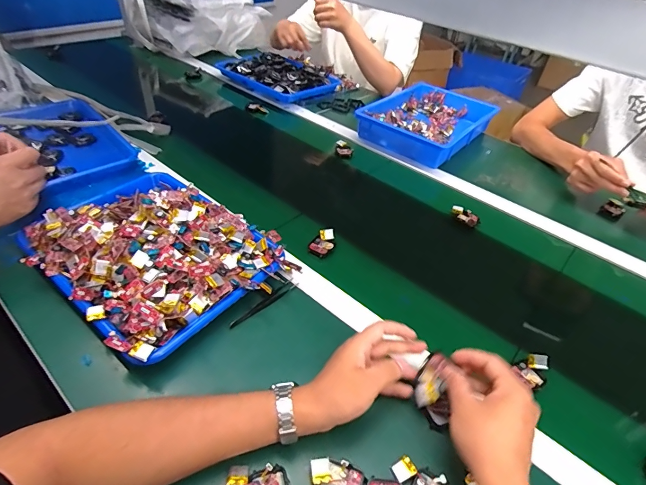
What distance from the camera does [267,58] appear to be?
114.6 cm

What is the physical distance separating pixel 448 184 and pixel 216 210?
0.505 m

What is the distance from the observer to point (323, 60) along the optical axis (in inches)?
50.33

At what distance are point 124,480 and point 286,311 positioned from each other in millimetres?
260

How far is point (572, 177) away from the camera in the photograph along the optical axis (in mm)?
762

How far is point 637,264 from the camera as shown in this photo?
0.653m

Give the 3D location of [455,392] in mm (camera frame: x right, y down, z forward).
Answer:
(131, 148, 373)

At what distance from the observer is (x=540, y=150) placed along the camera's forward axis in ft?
2.957

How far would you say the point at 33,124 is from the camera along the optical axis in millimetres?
798

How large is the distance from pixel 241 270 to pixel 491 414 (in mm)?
349

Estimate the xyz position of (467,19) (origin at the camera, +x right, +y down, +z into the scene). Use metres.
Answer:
(0.110, -0.170, 0.288)

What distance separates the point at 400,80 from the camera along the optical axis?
1115mm

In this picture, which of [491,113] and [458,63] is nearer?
[491,113]

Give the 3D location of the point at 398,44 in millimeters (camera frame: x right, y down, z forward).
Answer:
(225, -590, 1122)

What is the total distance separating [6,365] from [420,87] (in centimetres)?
113.3

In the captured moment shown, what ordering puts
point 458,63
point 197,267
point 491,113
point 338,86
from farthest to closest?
point 458,63, point 338,86, point 491,113, point 197,267

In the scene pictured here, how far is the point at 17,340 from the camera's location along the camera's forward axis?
0.658 meters

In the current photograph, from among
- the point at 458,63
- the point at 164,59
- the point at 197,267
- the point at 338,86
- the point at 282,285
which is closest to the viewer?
the point at 197,267

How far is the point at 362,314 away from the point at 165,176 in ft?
1.417

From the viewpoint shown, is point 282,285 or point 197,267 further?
point 282,285

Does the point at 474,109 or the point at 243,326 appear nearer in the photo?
the point at 243,326

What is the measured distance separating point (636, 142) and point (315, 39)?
0.988 meters

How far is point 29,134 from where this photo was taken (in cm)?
80.3
